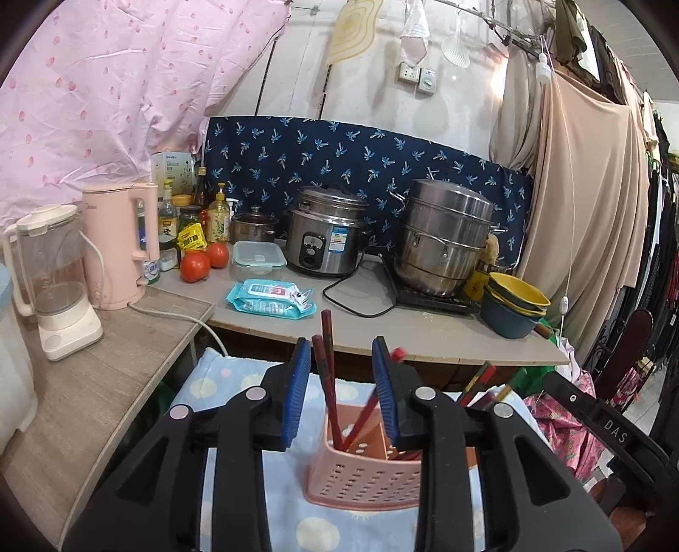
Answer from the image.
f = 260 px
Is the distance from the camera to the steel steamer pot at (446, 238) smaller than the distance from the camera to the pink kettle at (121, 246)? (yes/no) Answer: No
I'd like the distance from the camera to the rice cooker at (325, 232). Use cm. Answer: 74.0cm
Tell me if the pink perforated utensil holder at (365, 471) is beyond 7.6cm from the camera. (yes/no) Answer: Yes
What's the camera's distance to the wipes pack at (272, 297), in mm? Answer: 559mm
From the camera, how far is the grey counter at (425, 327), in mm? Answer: 650mm
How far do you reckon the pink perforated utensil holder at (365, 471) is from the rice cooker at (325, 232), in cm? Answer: 63.4cm
